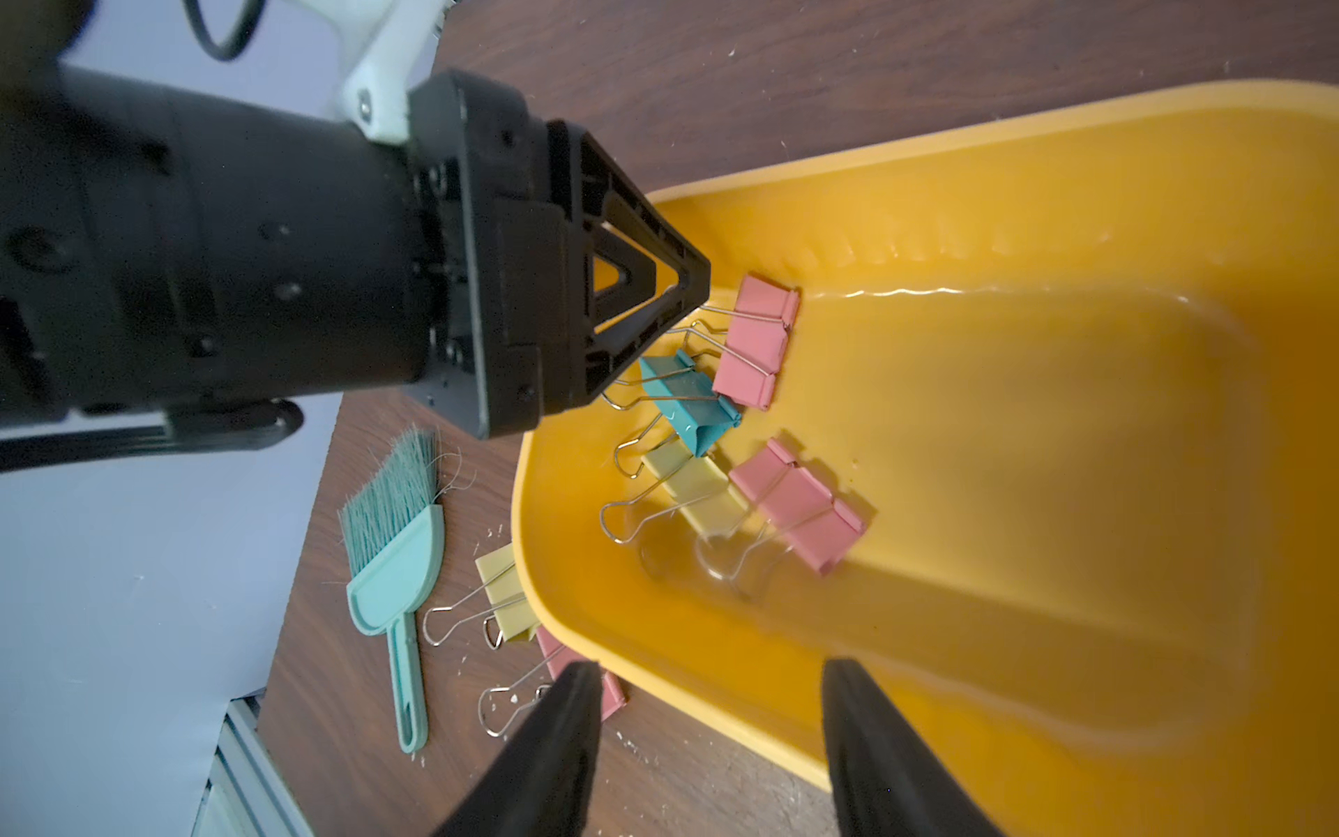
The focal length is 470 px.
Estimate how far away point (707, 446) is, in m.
0.22
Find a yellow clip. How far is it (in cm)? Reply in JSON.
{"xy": [695, 482], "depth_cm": 21.3}
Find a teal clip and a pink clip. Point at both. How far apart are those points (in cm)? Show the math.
Teal clip: at (692, 401), depth ≈ 22.2 cm
Pink clip: at (757, 342), depth ≈ 21.4 cm
Gap across the image ≈ 3.8 cm
Depth gap = 22.2 - 21.4 = 0.8 cm
Straight-line distance = sqrt(gap across the image^2 + depth gap^2) = sqrt(3.8^2 + 0.8^2) = 3.9 cm
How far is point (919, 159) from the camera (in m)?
0.14
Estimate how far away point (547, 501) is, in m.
0.21
